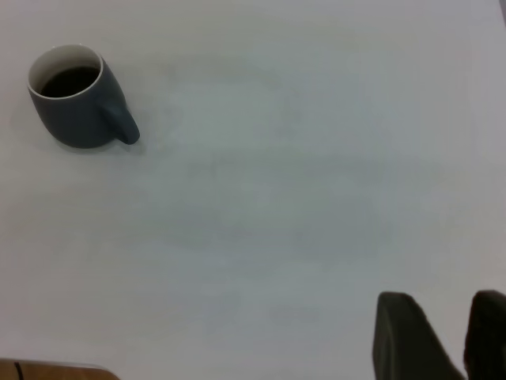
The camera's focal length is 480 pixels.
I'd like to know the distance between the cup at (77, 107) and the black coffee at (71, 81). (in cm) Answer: Best guess: 6.9 centimetres.
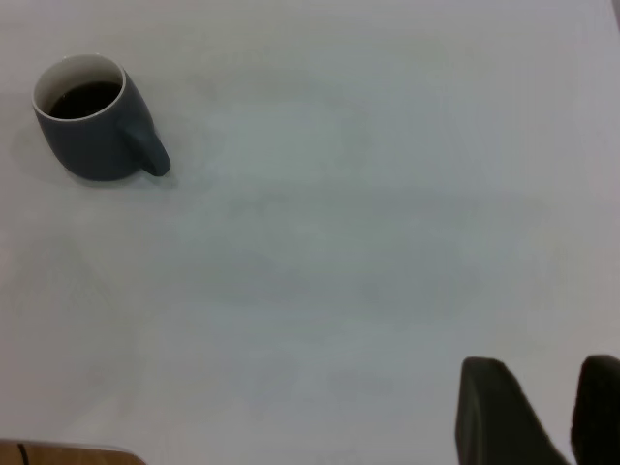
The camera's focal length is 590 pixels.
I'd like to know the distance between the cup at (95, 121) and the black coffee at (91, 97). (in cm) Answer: Best guess: 7.1 centimetres.
